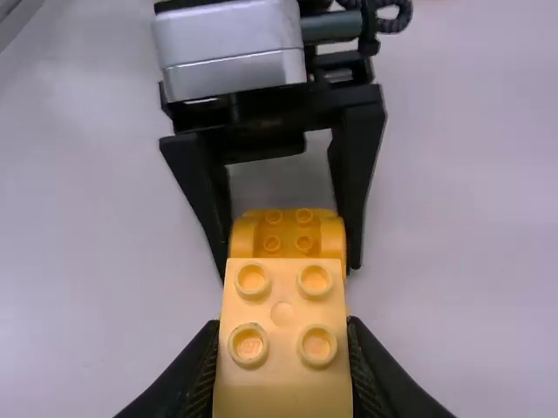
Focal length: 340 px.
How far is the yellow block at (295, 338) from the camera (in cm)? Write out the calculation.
Physical size ≈ 3.1 cm
Edge pixels: (219, 338), (346, 338)
Size in the image = 346 - 219 = 127 px
Distance = focal length × physical size / size in the image = 340 × 3.1 / 127 = 8.3 cm
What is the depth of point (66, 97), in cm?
28.9
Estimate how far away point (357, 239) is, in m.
0.17
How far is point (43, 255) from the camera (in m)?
0.20
